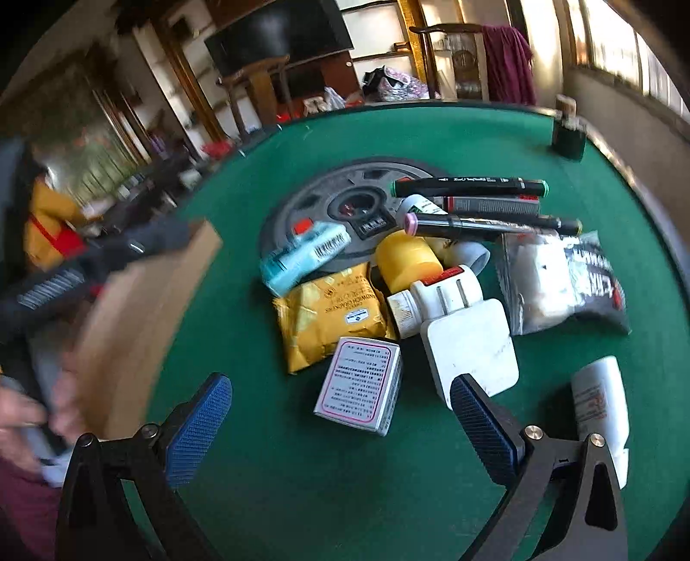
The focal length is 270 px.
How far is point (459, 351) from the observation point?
12.4cm

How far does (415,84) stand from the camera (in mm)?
1291

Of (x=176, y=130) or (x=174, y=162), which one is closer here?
(x=174, y=162)

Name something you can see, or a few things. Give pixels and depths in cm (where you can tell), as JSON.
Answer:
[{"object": "tissue pack", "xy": [302, 255], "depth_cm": 20.8}, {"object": "cardboard box", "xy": [142, 311], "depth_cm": 28.2}, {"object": "yellow packet", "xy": [328, 315], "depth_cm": 16.7}, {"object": "white charger", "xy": [470, 345], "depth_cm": 12.3}, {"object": "white tube", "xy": [600, 406]}, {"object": "yellow-capped bottle", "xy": [408, 259], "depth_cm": 16.3}]

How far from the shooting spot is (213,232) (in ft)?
0.973

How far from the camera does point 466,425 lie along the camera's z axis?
88 millimetres

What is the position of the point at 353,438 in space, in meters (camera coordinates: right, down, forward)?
(0.008, 0.084, 0.142)

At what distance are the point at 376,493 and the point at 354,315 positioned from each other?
0.358ft

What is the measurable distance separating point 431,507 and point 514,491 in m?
0.092

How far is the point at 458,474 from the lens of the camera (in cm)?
11.2

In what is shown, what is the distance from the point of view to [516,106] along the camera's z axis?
1.203 feet

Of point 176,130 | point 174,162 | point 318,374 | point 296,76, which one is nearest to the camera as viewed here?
point 318,374

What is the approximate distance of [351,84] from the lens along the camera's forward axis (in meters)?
1.640

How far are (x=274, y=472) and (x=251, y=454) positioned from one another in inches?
0.86

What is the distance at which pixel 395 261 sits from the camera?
16.7cm

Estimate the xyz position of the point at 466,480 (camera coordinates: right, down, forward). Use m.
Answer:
(0.069, 0.100, 0.108)

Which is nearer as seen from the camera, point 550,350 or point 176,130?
point 550,350

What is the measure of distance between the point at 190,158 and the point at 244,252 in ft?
6.228
